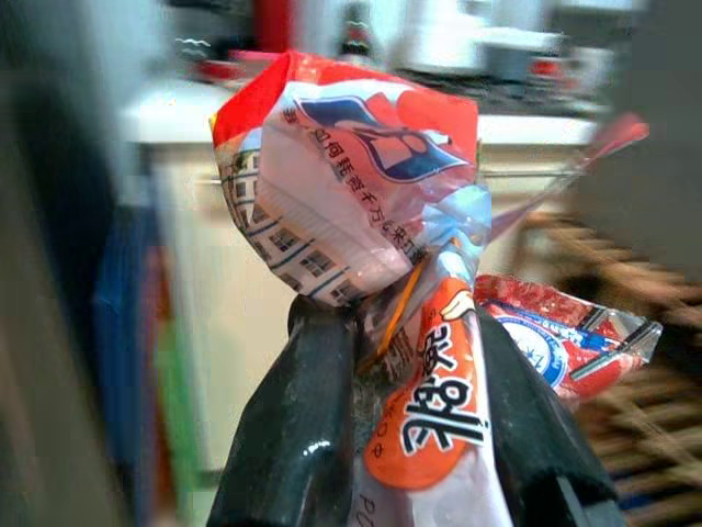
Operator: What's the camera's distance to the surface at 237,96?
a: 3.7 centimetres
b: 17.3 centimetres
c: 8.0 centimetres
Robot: c: 8.0 centimetres
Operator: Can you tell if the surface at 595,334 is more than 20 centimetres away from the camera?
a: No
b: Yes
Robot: a: No
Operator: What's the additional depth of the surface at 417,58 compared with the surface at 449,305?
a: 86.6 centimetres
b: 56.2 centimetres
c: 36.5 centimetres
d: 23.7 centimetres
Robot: a: 86.6 centimetres
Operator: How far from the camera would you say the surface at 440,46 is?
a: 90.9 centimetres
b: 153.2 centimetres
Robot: a: 90.9 centimetres
